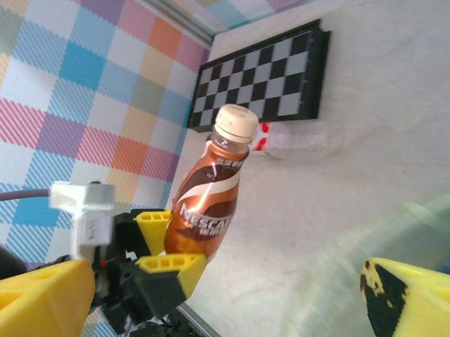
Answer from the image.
does the gripper's pointing line pass within 0.03 m of the cream cap at 236,123
Write 1 for yes and 0 for no.

1

Before grasping the orange bottle at 205,201, should you move the gripper right? Write 1 for yes and 0 for no.

0

Give me the depth of the cream cap at 236,123. (Unit: meters) Roughly is fine. Tell me briefly.

0.20 m or so.

Tell me the distance from the viewpoint to the orange bottle at 205,201. (Unit: meters) Roughly is fine. Tell me briefly.

Approximately 0.23 m.

